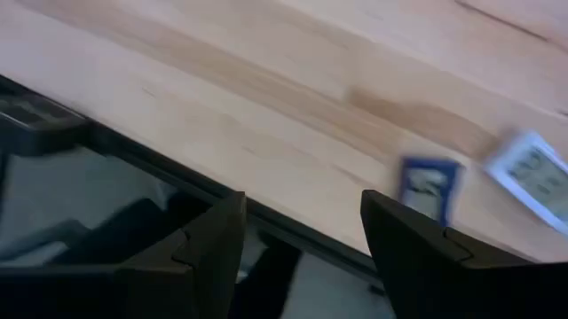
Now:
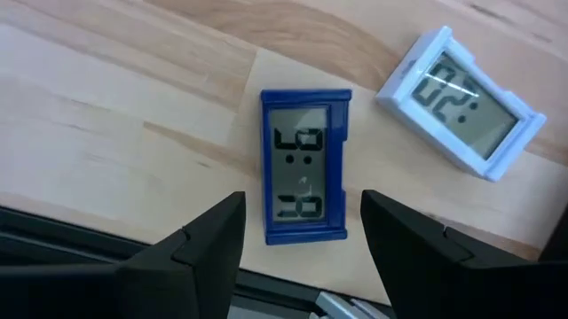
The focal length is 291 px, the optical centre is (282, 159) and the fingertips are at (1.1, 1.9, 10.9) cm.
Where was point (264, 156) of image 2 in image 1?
[399, 193]
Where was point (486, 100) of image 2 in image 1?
[566, 181]
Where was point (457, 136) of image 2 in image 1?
[538, 201]
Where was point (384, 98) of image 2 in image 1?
[486, 170]
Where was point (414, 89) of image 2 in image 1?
[508, 167]
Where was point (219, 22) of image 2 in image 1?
[385, 114]
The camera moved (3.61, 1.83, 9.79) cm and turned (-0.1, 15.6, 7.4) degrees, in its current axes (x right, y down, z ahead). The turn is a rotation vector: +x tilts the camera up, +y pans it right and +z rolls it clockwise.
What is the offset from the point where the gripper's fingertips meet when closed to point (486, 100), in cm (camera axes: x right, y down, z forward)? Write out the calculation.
Match in image 1: (566, 181)
Lens distortion: small
Corrected for the turn = (566, 181) rotated by (0.1, -15.6, -7.4) degrees = (442, 151)
Parallax in y = 151 − 100 = 51 px
Pixels from centre = 151 − 159 = -8 px
Depth = (focal length × move down − pixels from centre × move ahead) ÷ parallax = (291 × 1.83 − (-8) × 9.79) ÷ 51 = (532.53 − (-78.32)) ÷ 51 = 610.85 ÷ 51 = 12.0 cm
Right of the camera = (x − centre x) × depth ÷ focal length = (486 − 282) × 12.0 ÷ 291 = 8.4 cm
Down from the camera = (y − centre y) × depth ÷ focal length = (100 − 159) × 12.0 ÷ 291 = -2.4 cm
Offset = (right, down, depth) − fingertips = (8.4, -2.4, 12.0) − (1.1, 1.9, 10.9) = (7.3, -4.3, 1.1) cm
Would closing now pinch that exact spot? no
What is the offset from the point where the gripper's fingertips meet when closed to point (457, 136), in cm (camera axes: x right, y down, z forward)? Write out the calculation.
Match in image 1: (538, 201)
Lens distortion: small
Corrected for the turn = (538, 201) rotated by (0.1, -15.6, -7.4) degrees = (425, 170)
Parallax in y = 170 − 136 = 34 px
Pixels from centre = 170 − 159 = 11 px
Depth = (focal length × move down − pixels from centre × move ahead) ÷ parallax = (291 × 1.83 − 11 × 9.79) ÷ 34 = (532.53 − 107.69) ÷ 34 = 424.84 ÷ 34 = 12.5 cm
Right of the camera = (x − centre x) × depth ÷ focal length = (457 − 282) × 12.5 ÷ 291 = 7.5 cm
Down from the camera = (y − centre y) × depth ÷ focal length = (136 − 159) × 12.5 ÷ 291 = -1.0 cm
Offset = (right, down, depth) − fingertips = (7.5, -1.0, 12.5) − (1.1, 1.9, 10.9) = (6.4, -2.9, 1.6) cm
Would closing now pinch that exact spot? no
